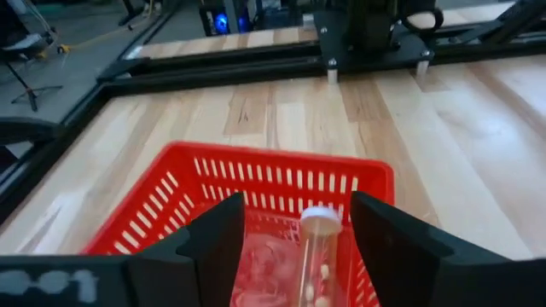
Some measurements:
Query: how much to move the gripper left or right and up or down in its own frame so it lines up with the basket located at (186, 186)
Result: You'd move 7.7 centimeters left and 3.6 centimeters down.
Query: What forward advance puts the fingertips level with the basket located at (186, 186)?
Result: Estimated 8.9 centimeters.
